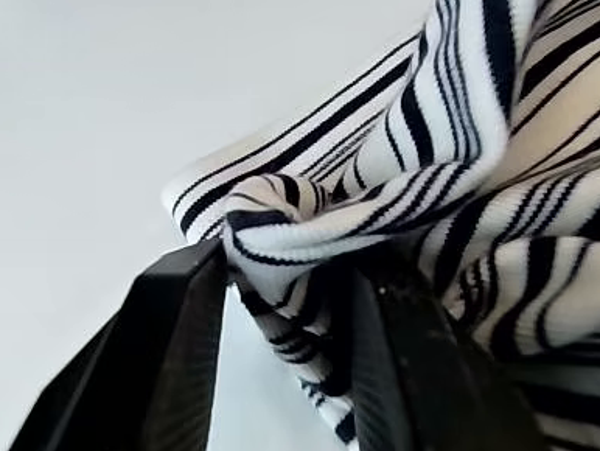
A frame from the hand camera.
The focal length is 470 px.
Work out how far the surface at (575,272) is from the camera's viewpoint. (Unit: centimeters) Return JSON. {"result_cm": 7.1}
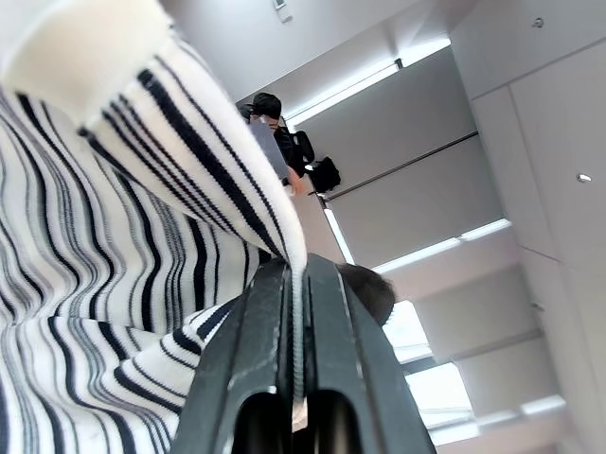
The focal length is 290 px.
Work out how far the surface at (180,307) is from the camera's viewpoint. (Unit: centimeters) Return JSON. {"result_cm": 12.4}
